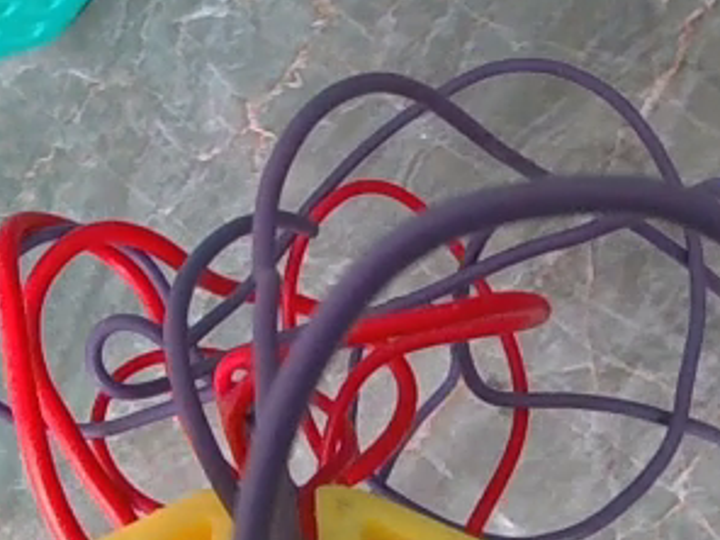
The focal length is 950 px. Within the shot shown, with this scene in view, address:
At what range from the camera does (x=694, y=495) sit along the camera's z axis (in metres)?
0.151

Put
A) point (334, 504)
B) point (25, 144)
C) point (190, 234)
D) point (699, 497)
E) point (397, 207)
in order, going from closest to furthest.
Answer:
point (334, 504) < point (699, 497) < point (397, 207) < point (190, 234) < point (25, 144)

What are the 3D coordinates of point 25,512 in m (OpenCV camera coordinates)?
(-0.098, 0.071, 0.280)

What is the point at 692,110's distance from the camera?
0.462 feet

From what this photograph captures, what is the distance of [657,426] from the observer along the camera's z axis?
0.502 ft

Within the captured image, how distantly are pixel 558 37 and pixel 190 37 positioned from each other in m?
0.089

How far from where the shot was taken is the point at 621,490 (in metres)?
0.159

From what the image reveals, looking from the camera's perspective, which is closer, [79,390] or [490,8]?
[490,8]

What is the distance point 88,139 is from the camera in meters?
0.235

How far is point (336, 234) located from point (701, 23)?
79mm

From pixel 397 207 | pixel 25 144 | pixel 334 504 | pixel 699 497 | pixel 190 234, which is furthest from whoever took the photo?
pixel 25 144

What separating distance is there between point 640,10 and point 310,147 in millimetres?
71

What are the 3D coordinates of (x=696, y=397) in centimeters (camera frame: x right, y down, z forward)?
(5.0, 1.9, 14.8)

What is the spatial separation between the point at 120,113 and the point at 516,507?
5.01 inches

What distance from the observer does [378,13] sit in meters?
0.173

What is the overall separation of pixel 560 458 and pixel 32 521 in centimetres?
17.7

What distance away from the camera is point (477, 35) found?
16.1 cm

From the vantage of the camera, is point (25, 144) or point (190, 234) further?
point (25, 144)

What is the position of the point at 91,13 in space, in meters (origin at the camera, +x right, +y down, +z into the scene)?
(-0.066, -0.063, 0.226)

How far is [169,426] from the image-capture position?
0.231m

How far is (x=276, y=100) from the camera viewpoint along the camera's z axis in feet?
0.631

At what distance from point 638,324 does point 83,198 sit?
0.146 metres

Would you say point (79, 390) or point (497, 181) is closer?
point (497, 181)
